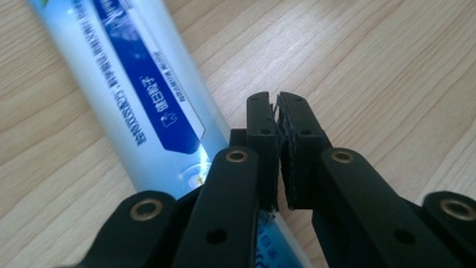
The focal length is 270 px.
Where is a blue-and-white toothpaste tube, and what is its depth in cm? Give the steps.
Pixel: (100, 9)
Opposite edges: (83, 92), (179, 36)
Size in pixels = sqrt((179 - 83)^2 + (92 - 36)^2) = 111 px
Physical size: about 4.5 cm
Distance = focal length * physical size / size in pixels = 270 * 4.5 / 111 = 10.9 cm
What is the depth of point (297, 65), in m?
0.131
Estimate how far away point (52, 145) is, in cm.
11.3
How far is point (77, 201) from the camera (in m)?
0.108
